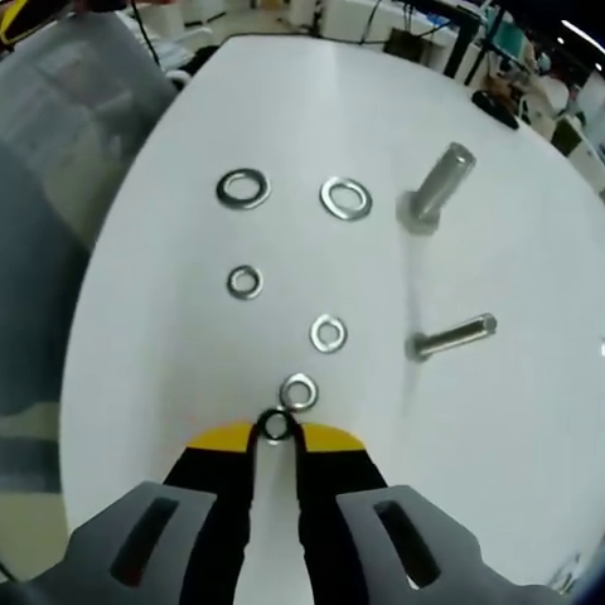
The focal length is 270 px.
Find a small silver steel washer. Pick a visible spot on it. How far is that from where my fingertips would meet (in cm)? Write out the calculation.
Where the fingertips would meet: at (274, 429), depth ≈ 12.5 cm
Small silver steel washer: at (241, 293), depth ≈ 14.0 cm
Ahead = object depth − fingertip depth = 14.0 − 12.5 = 1.5 cm
Right of the fingertips ≈ -1.7 cm
Down from the fingertips ≈ -6.9 cm
Straight-line distance = √(ahead² + right² + down²) = √(1.5² + (-1.7)² + (-6.9)²) = 7.3 cm
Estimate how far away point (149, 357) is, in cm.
13.1
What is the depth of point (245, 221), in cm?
15.2
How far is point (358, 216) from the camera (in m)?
0.153
